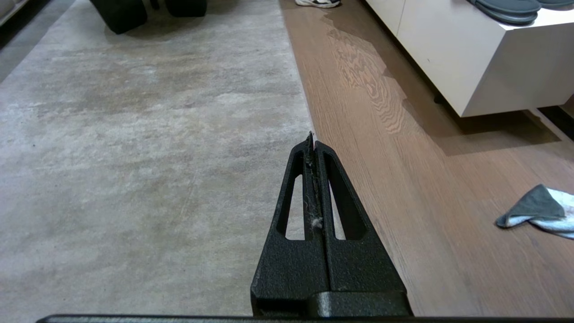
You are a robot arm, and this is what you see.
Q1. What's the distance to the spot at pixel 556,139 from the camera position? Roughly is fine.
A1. Close to 1025 mm.

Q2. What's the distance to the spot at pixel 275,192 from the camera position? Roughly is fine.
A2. Close to 912 mm.

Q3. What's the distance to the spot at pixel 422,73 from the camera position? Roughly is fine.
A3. Close to 1306 mm.

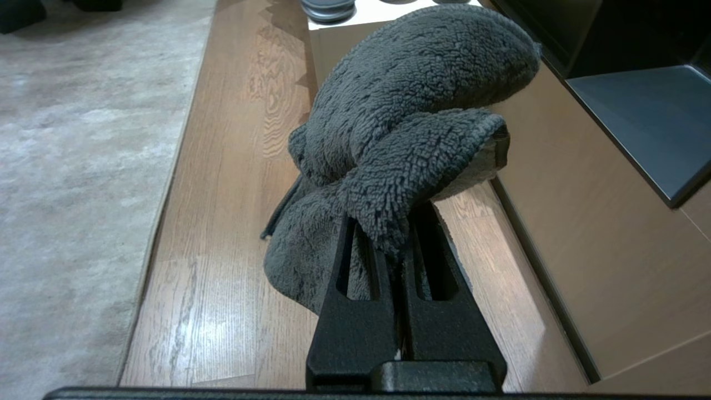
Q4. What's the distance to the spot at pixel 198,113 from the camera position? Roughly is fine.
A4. Close to 1236 mm.

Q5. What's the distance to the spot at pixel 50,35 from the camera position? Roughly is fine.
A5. Close to 1629 mm.

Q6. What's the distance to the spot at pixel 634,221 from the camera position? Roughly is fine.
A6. Close to 507 mm.

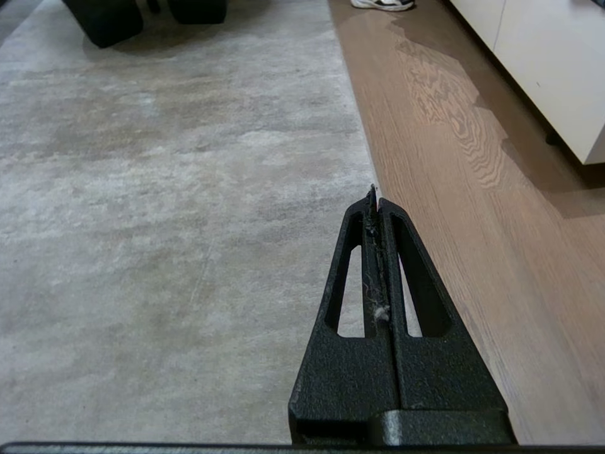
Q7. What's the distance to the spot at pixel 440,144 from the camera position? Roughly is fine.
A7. Close to 1163 mm.

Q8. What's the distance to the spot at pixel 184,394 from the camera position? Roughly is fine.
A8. Close to 760 mm.

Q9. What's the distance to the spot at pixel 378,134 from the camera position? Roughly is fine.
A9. Close to 1214 mm.

